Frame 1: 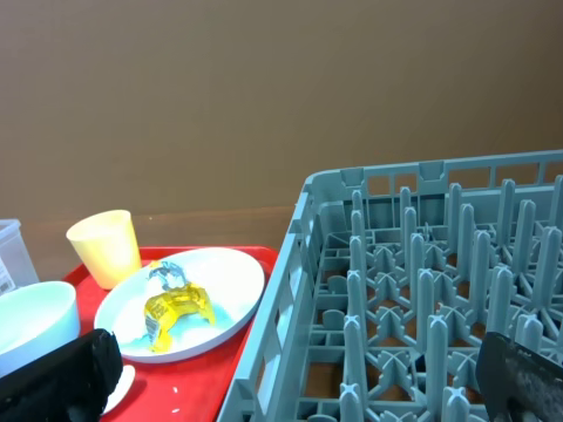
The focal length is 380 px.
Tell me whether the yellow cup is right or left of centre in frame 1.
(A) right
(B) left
(B) left
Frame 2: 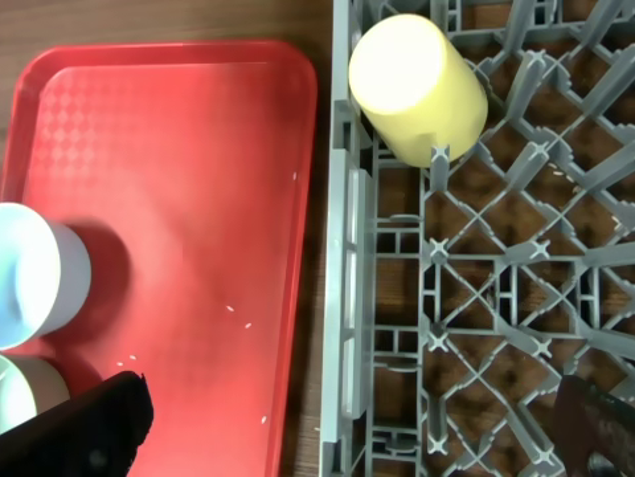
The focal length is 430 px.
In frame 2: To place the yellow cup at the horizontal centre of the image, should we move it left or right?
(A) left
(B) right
(A) left
